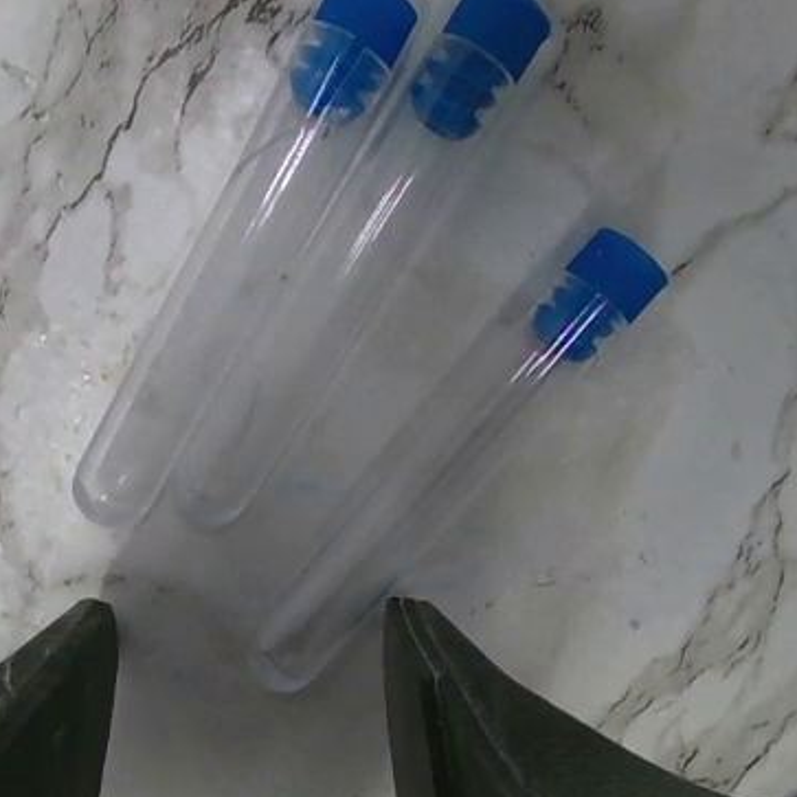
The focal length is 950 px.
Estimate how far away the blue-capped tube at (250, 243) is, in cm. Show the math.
Physical size: about 1.4 cm
Edge pixels: (206, 220), (292, 265)
Size in the image = sqrt((292 - 206)^2 + (265 - 220)^2) = 97 px
Depth = focal length * physical size / size in the image = 950 * 1.4 / 97 = 13.7 cm
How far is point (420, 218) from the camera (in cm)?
14.1
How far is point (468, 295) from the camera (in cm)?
14.3
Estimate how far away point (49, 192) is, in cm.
13.9
